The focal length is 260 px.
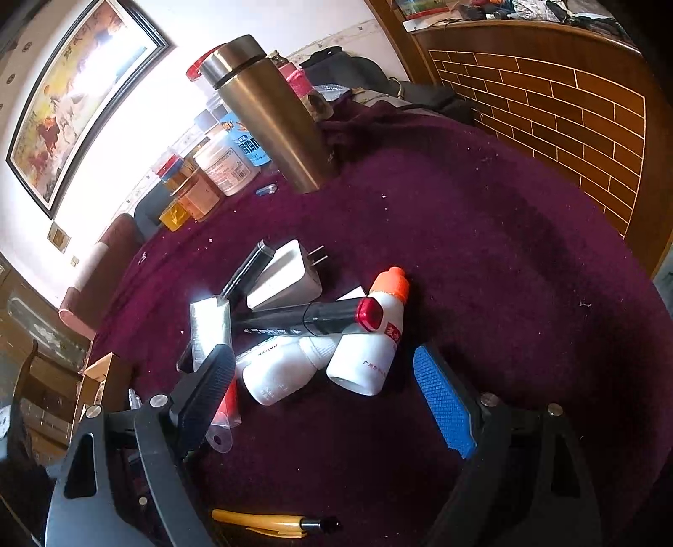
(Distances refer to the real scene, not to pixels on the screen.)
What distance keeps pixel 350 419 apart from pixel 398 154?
0.23 meters

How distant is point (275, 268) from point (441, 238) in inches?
4.55

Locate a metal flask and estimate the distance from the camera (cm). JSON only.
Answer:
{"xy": [269, 113], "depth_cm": 21.5}

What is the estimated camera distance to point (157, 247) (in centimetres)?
56.7

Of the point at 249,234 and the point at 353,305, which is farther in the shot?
the point at 249,234

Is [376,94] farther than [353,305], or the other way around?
[376,94]

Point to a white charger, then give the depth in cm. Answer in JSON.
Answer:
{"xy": [290, 277], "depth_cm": 17.0}

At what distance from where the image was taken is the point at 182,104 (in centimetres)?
118.9

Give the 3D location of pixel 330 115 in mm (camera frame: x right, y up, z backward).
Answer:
(14, 289, -403)

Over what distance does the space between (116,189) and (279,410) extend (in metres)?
2.14

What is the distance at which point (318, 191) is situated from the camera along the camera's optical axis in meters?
0.27

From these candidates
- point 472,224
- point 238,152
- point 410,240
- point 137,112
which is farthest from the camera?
point 137,112

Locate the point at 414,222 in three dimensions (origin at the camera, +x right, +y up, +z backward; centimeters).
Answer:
(6.4, 3.8, -17.3)

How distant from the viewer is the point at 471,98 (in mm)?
706

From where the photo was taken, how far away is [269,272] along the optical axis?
0.607 feet

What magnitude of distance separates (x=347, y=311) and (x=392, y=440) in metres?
0.07

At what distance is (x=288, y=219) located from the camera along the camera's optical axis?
267 millimetres

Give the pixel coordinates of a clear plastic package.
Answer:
[210, 328]

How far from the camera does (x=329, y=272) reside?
0.19 m

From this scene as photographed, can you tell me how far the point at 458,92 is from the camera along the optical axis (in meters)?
0.78
